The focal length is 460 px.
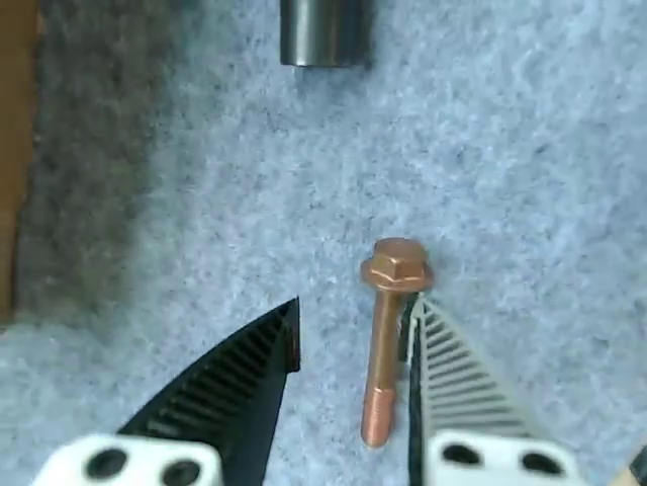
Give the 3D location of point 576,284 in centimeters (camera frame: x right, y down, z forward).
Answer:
(7.3, 1.2, 13.2)

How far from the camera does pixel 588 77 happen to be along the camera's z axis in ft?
0.369

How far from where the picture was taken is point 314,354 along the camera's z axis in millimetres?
149

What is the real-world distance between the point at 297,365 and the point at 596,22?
0.112 m

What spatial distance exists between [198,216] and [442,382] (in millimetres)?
83

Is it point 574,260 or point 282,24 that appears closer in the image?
point 282,24

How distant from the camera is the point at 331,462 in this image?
6.51 inches

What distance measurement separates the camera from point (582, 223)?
0.413 feet

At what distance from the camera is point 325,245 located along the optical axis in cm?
13.5

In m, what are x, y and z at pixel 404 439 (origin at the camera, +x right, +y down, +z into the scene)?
(0.028, 0.068, 0.158)

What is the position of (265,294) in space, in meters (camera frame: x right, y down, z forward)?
(-0.018, 0.016, 0.142)

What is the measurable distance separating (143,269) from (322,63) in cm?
8.4

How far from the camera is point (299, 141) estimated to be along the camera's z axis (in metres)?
0.125

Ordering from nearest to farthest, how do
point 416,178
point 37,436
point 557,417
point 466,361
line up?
point 466,361 → point 416,178 → point 557,417 → point 37,436

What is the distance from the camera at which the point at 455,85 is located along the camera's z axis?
11.6 centimetres

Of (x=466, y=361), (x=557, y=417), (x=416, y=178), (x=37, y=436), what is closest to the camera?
(x=466, y=361)

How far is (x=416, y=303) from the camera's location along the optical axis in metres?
0.128

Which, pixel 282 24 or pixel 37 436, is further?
pixel 37 436

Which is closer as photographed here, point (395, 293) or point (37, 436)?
point (395, 293)

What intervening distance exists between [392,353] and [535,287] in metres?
0.046

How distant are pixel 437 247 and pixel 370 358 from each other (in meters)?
0.042

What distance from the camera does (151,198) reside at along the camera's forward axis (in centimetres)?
13.5

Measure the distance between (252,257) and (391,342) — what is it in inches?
1.96
